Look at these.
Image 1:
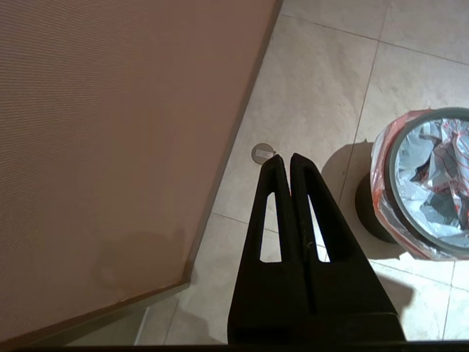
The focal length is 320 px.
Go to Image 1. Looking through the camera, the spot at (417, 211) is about 20 inches away.
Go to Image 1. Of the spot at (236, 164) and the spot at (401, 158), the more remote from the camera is the spot at (236, 164).
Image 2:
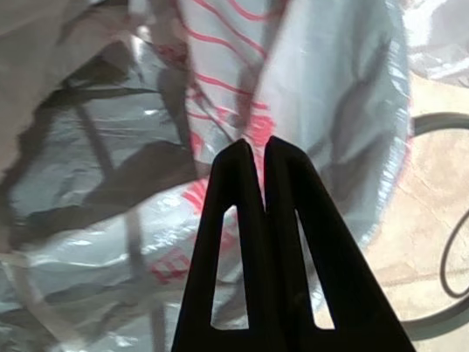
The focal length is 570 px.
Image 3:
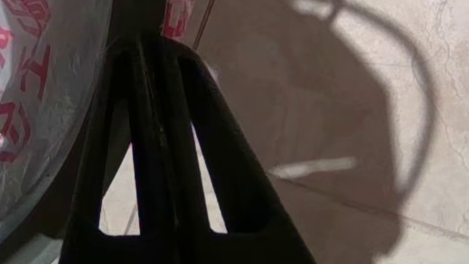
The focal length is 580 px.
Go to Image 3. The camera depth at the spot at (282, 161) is 18 inches.
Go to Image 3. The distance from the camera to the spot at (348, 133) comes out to 17 inches.
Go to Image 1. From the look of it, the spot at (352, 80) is 34 inches from the camera.
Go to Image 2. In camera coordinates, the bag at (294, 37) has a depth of 9 inches.
